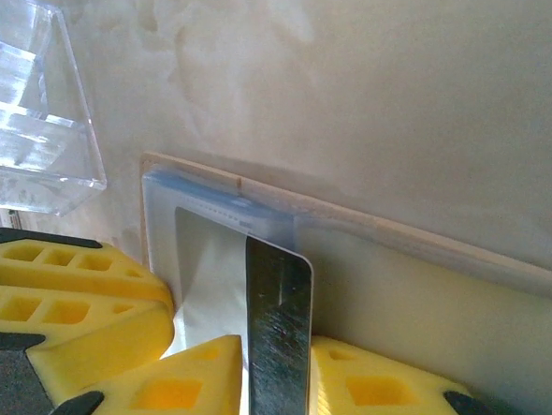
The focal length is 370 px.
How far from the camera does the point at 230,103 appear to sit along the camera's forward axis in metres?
0.105

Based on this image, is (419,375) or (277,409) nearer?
(419,375)

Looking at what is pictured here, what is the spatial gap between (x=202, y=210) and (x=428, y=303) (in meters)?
0.068

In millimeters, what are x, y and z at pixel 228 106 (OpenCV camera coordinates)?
(-14, -29, 106)

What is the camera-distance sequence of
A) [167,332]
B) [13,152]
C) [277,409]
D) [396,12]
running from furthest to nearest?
[13,152] → [167,332] → [277,409] → [396,12]

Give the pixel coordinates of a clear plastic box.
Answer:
[30, 108]

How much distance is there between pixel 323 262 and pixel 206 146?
0.055m

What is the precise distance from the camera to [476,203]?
0.206ft

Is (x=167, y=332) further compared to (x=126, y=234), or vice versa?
(x=126, y=234)

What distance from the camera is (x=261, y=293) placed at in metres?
0.093

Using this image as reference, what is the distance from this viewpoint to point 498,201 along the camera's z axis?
60mm

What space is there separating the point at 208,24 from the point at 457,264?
0.090 metres

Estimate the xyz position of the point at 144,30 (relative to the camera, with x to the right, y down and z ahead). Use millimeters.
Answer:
(-47, -63, 132)

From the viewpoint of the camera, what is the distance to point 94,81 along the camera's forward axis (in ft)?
0.572

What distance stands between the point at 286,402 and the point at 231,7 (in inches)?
4.08

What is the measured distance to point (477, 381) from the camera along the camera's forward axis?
0.224ft

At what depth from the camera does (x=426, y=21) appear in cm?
6.3

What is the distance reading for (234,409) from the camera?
0.077 metres
